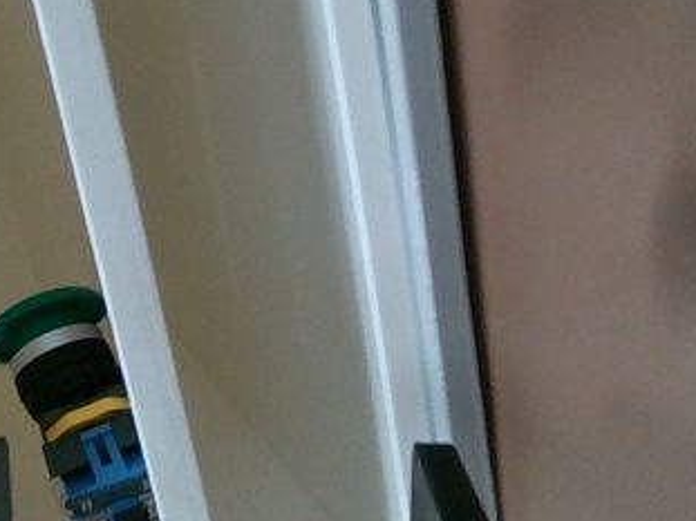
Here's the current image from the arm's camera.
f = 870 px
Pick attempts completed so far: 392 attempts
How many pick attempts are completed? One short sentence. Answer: 392 attempts have been completed so far.
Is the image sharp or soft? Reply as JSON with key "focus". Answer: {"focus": "soft"}
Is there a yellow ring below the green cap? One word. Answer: Yes
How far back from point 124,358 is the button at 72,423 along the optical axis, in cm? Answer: 3.8 centimetres
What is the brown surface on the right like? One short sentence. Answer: It is mostly plain, with some faint darker smudges.
